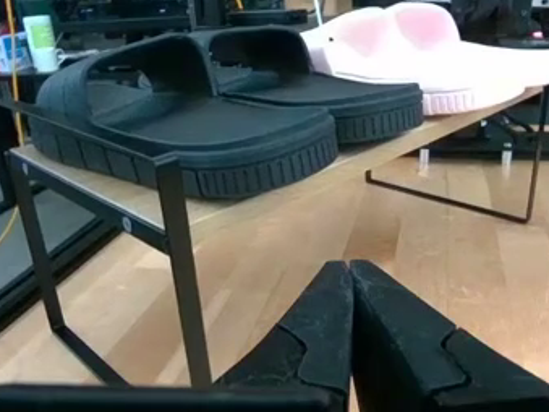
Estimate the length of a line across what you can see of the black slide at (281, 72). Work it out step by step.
Actual span ≈ 15.3 cm
Opposite edges: (190, 35), (415, 126)
Apparent span = √((415 − 190)² + (126 − 35)²) = 243 px
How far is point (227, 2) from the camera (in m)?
1.185
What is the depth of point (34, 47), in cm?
220.1
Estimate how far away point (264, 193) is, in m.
0.260
